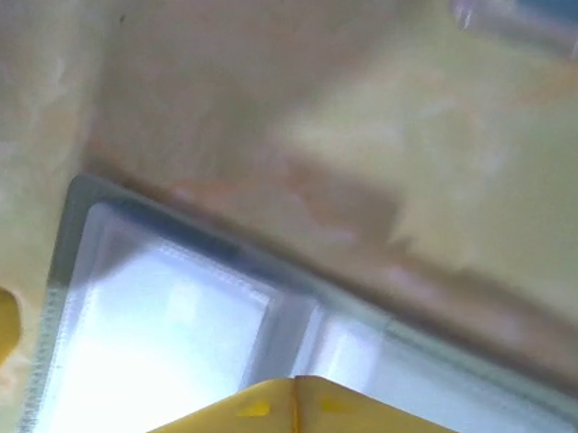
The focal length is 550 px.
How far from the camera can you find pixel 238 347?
14.0 cm

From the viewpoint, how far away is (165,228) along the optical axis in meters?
0.150

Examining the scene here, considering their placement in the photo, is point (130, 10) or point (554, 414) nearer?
point (554, 414)

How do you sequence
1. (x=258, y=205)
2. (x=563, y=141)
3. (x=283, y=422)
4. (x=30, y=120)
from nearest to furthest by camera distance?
(x=283, y=422) < (x=563, y=141) < (x=258, y=205) < (x=30, y=120)

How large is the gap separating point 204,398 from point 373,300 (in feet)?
0.171

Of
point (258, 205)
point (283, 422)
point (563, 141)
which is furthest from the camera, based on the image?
point (258, 205)

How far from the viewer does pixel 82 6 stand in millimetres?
162

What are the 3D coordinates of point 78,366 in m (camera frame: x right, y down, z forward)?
(-0.064, 0.045, 0.167)

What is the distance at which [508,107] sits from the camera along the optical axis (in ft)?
0.393

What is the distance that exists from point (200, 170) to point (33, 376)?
0.098 meters

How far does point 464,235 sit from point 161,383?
90mm

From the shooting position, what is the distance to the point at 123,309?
15.3 cm

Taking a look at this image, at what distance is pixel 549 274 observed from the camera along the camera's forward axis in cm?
12.1

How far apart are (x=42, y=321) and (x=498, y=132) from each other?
15.2cm

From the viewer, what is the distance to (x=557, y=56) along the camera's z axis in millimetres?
114

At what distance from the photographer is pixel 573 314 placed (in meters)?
0.120

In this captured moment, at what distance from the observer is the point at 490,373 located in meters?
0.125

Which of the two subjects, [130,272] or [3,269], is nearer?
[130,272]

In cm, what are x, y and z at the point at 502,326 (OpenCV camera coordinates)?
(4.9, 2.5, 12.6)

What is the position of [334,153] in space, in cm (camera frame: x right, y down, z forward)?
(1.1, -1.6, 13.7)

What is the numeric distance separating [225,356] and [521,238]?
0.077 m

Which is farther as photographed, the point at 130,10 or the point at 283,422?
the point at 130,10

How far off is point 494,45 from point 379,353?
0.247 ft
